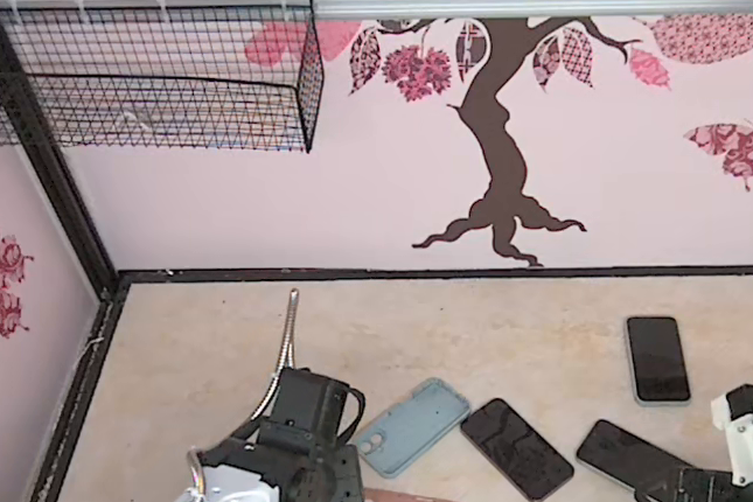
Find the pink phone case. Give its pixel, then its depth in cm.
(657, 370), 114.0 cm
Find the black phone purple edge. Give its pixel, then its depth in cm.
(534, 476), 100.1 cm
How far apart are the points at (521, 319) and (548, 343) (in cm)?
6.1
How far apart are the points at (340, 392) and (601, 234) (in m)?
0.618
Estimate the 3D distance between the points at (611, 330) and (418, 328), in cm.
26.7
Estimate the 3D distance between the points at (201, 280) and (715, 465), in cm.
76.6
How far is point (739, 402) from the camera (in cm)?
77.6
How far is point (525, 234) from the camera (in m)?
1.240
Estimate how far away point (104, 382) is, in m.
1.112
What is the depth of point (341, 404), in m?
0.751
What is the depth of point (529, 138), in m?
1.131
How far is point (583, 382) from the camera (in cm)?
112.0
